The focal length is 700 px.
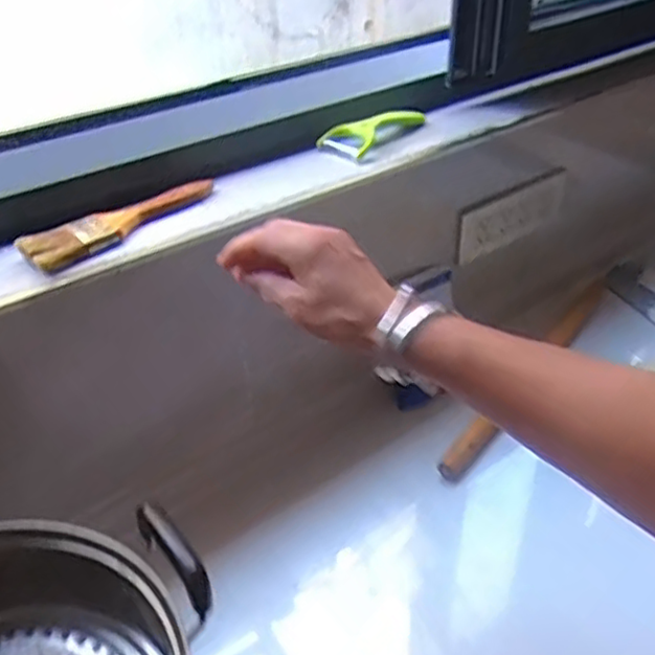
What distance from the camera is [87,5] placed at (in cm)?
214.5

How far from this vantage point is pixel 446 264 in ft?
2.720

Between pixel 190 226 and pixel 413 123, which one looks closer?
pixel 190 226

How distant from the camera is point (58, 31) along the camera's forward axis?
214.0 centimetres

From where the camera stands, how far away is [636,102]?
130.5 centimetres

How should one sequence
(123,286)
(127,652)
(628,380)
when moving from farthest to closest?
(123,286), (127,652), (628,380)

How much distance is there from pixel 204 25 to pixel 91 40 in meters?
0.361

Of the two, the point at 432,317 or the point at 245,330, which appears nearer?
the point at 432,317

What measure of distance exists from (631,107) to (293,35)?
4.568 ft

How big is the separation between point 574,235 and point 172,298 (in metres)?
0.631

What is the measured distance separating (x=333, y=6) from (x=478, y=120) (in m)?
1.724

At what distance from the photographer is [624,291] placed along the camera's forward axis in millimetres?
1025

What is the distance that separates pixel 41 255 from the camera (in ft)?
1.842

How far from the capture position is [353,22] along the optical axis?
7.881 feet

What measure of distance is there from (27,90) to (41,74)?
0.065m

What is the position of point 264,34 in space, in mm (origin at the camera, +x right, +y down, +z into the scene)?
(-214, -992, 2356)

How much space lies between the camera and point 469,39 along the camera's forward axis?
76.8cm

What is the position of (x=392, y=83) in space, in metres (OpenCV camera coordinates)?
(0.076, -0.283, 0.806)

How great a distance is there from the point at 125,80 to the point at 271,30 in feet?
1.697

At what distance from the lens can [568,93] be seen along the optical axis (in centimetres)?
133.3

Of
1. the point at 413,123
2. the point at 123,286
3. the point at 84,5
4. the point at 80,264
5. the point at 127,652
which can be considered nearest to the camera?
the point at 127,652

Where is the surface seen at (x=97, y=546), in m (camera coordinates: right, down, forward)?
(-0.152, 0.145, 0.461)

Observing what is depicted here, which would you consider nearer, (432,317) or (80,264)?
(432,317)
